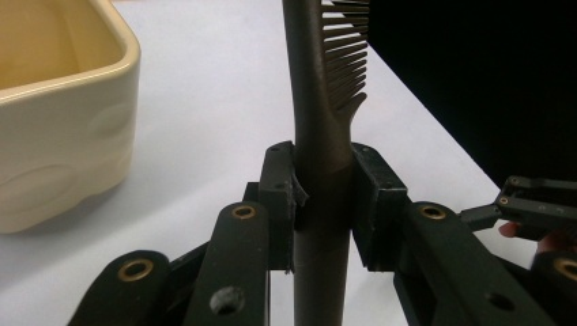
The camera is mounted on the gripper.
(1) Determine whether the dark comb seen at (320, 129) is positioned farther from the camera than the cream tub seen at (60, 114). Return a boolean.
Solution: false
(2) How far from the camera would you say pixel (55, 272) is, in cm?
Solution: 16.0 cm or so.
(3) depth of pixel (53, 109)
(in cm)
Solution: Estimated at 10.2 cm.
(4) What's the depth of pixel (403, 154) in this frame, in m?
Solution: Estimated at 0.354 m.
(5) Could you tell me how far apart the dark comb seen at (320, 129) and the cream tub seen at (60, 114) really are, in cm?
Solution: Best guess: 9.4 cm.
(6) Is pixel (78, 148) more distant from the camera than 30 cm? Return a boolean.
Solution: false
